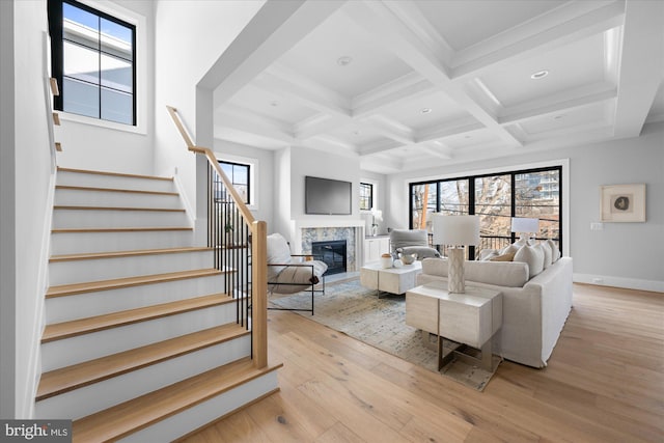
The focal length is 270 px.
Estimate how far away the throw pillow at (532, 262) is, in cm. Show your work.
Endpoints: (530, 245), (530, 278)
Physical span ≈ 30.8 cm
Span in the image = 278 - 245 = 33 px
Depth = focal length · physical span / span in the image = 270 · 30.8 / 33 = 252.0 cm
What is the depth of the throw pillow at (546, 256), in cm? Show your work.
Endpoints: (543, 241), (548, 267)
Physical span ≈ 29.2 cm
Span in the image = √((548 - 543)² + (267 - 241)²) = 26 px
Depth = focal length · physical span / span in the image = 270 · 29.2 / 26 = 303.2 cm
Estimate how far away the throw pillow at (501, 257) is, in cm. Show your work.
Endpoints: (489, 260), (514, 256)
Physical span ≈ 26.2 cm
Span in the image = √((514 - 489)² + (260 - 256)²) = 25 px
Depth = focal length · physical span / span in the image = 270 · 26.2 / 25 = 283.0 cm
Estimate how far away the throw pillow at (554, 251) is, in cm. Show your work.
Endpoints: (549, 239), (553, 263)
Physical span ≈ 31.1 cm
Span in the image = √((553 - 549)² + (263 - 239)²) = 24 px
Depth = focal length · physical span / span in the image = 270 · 31.1 / 24 = 349.9 cm
